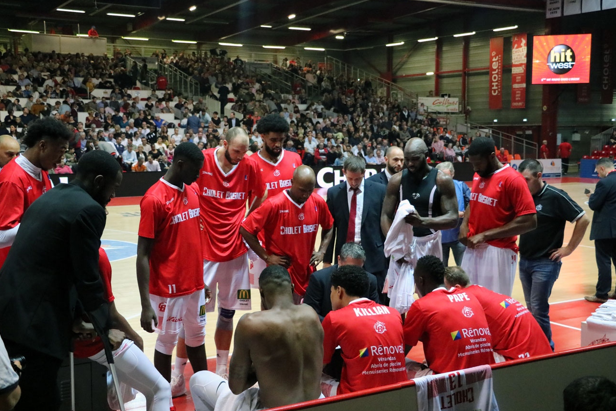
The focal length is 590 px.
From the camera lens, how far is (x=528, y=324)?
4.20 meters

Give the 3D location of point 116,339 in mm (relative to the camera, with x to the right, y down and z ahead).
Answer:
(-991, 691, 3066)

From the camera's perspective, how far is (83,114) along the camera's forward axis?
20005mm

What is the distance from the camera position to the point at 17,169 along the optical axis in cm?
400

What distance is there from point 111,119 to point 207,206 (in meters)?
16.0

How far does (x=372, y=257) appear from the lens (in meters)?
5.56

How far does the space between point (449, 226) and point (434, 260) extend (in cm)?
111

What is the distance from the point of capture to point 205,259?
5.17 m

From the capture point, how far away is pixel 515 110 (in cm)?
3046

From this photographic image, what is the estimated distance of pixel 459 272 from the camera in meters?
4.26

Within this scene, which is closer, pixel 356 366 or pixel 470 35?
pixel 356 366

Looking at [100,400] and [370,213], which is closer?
[100,400]

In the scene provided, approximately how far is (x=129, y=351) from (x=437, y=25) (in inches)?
1302

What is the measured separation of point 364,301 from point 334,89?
27.4m

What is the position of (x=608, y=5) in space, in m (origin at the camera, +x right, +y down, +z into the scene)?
(11.58, -7.72, 22.83)

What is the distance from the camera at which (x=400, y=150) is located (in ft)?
21.0

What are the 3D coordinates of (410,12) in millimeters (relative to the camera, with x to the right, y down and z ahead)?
(4888, -9171, 28148)

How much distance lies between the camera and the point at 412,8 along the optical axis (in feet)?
91.4

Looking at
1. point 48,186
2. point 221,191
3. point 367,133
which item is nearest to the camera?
point 48,186

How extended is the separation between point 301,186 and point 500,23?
29.3 metres

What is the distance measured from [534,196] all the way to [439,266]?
2376 mm

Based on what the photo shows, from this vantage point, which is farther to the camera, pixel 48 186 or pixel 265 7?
pixel 265 7

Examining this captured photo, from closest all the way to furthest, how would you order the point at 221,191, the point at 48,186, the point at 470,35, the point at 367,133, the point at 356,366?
the point at 356,366 → the point at 48,186 → the point at 221,191 → the point at 367,133 → the point at 470,35
